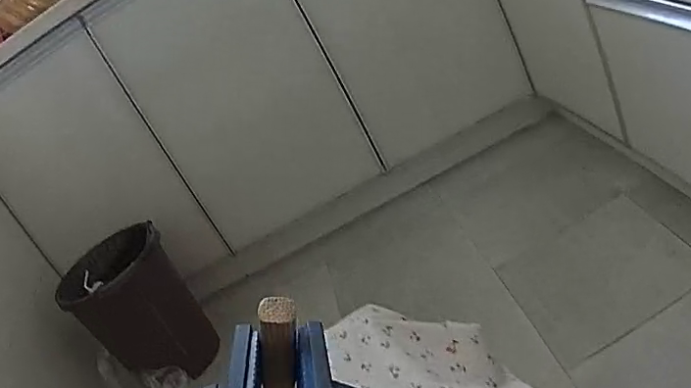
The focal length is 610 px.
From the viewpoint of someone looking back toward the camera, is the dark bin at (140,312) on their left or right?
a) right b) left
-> a
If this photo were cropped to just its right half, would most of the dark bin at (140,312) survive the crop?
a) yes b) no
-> b
